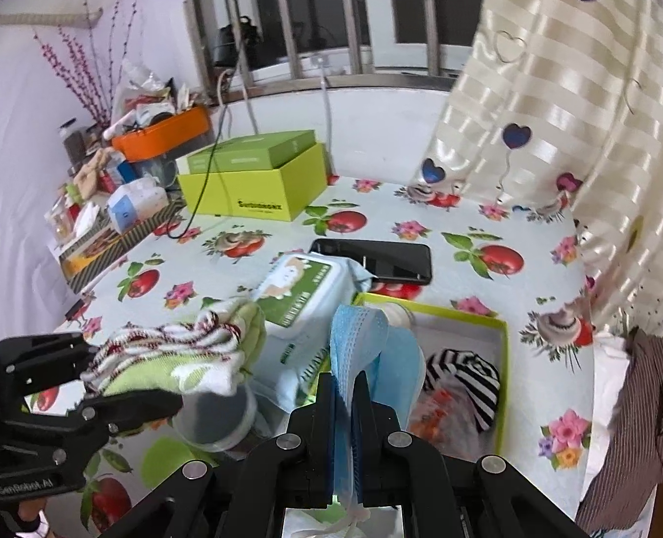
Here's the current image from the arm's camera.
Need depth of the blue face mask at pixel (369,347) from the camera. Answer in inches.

Somewhere near 4.1 inches.

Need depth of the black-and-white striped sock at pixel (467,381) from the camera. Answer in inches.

Somewhere near 8.2 inches.

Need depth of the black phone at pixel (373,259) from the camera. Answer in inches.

Somewhere near 15.1 inches.

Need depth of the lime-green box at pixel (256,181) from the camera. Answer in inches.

Somewhere near 18.7 inches.

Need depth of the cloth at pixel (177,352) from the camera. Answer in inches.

Somewhere near 4.4 inches.

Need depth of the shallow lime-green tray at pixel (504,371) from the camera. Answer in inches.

Somewhere near 8.6 inches.

